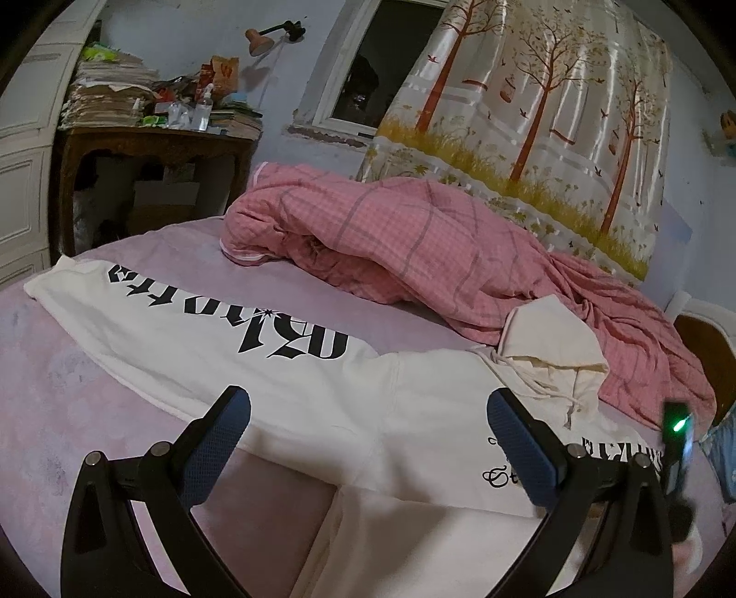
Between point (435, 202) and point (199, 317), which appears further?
point (435, 202)

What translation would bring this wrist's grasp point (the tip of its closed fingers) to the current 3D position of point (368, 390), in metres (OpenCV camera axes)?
(0.002, 0.050, 0.148)

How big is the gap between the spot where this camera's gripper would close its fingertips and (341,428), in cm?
12.1

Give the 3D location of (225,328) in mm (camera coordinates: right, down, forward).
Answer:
(-155, 24, 285)

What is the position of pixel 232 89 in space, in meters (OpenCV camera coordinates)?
(-0.642, -1.050, 0.943)

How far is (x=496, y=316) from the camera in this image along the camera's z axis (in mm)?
484

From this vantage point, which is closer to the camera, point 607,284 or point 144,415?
point 144,415

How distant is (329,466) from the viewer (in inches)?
7.49

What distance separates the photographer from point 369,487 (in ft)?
0.60

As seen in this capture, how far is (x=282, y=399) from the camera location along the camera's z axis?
0.23 m

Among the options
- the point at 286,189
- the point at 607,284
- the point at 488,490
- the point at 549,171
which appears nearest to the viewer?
the point at 488,490

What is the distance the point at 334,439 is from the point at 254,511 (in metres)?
0.09

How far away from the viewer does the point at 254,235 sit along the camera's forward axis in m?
0.42

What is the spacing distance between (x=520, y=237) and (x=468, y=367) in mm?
455

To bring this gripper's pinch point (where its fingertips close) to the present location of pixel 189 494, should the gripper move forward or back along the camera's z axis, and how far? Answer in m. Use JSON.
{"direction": "back", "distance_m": 0.076}

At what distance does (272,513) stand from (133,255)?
431mm

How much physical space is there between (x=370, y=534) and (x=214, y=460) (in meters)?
0.12

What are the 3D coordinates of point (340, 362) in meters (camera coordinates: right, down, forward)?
(-0.028, 0.060, 0.298)

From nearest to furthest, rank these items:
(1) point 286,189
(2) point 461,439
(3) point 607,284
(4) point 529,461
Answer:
(4) point 529,461 < (2) point 461,439 < (1) point 286,189 < (3) point 607,284

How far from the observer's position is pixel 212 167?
1094 mm

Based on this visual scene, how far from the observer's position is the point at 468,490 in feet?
0.66

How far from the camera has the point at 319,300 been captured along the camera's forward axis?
16.88 inches

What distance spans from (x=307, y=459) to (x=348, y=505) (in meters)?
0.06

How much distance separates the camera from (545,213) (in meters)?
0.87

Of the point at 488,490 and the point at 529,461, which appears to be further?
the point at 488,490

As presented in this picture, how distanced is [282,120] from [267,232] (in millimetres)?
994

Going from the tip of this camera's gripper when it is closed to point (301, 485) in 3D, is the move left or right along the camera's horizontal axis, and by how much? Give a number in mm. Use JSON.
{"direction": "left", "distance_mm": 46}
